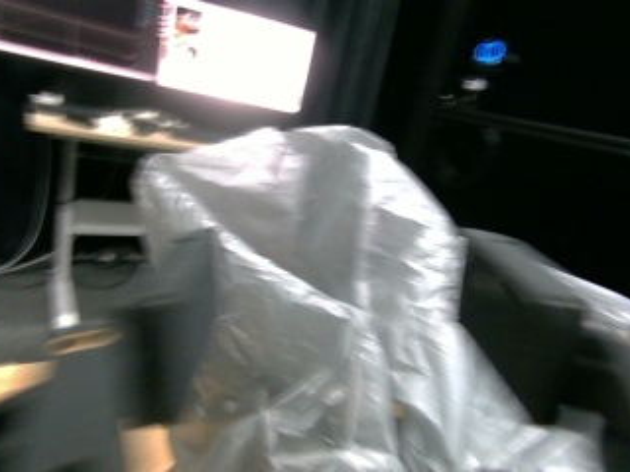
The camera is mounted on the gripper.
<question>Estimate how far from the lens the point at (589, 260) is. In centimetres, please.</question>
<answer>109.0 cm.</answer>
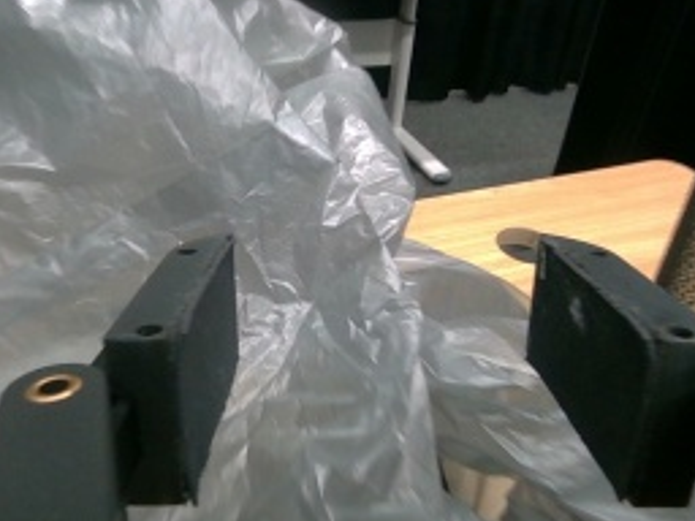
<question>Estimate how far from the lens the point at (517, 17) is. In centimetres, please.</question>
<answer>224.7 cm.</answer>
